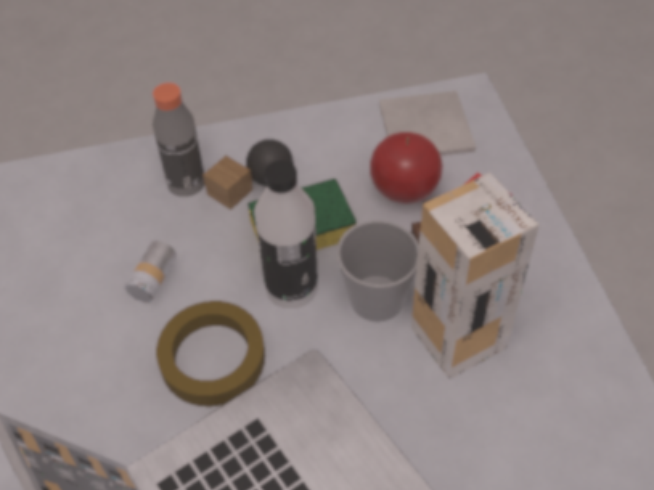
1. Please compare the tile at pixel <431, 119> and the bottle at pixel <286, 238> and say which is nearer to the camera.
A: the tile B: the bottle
B
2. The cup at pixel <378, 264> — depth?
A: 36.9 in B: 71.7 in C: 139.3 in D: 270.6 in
A
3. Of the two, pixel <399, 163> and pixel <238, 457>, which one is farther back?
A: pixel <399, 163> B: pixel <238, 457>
A
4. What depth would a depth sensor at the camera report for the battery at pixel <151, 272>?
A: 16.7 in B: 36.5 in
B
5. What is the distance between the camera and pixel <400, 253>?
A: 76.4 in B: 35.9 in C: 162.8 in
B
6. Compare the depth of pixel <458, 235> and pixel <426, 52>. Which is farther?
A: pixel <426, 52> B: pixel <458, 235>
A
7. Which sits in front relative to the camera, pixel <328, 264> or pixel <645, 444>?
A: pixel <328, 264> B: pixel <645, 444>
B
